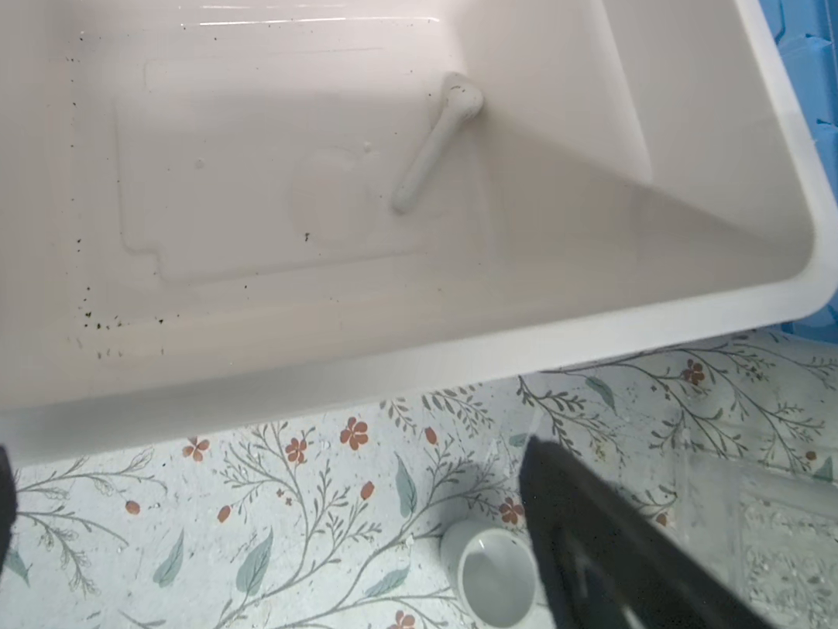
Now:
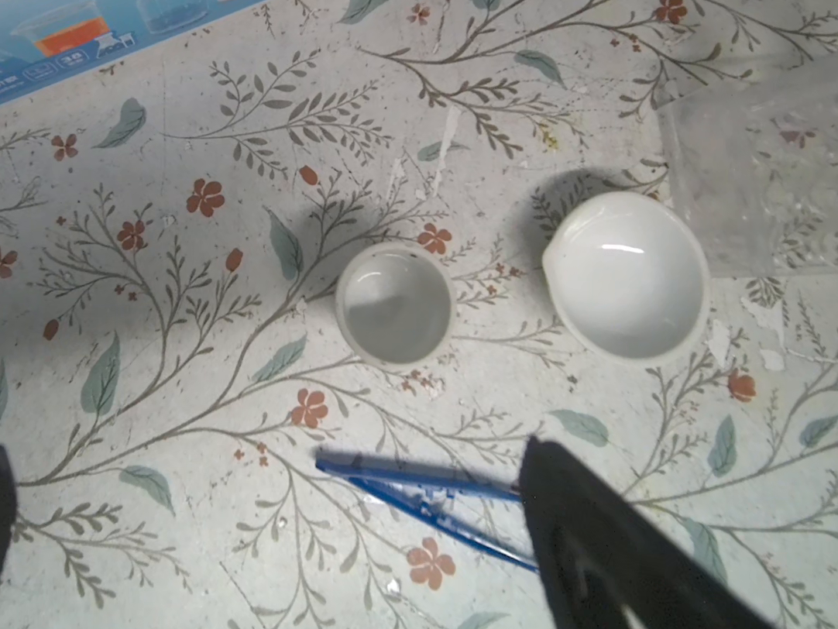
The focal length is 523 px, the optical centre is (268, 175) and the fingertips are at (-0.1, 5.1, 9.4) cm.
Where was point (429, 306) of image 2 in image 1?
[522, 590]
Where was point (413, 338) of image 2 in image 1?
[507, 611]
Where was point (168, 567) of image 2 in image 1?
out of view
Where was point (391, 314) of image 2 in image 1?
[498, 590]
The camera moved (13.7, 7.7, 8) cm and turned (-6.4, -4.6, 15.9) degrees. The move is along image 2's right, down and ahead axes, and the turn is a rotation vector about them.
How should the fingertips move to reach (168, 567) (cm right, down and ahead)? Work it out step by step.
Match in image 1: out of view, so can't triangulate
Estimated depth ~ 21.0 cm
Right of the camera ~ -4.1 cm
Down from the camera ~ 14.7 cm
Offset = (right, down, depth) - fingertips = (-4.1, 14.7, 21.0) - (-0.1, 5.1, 9.4) = (-4.0, 9.6, 11.6) cm
Between the fingers? no
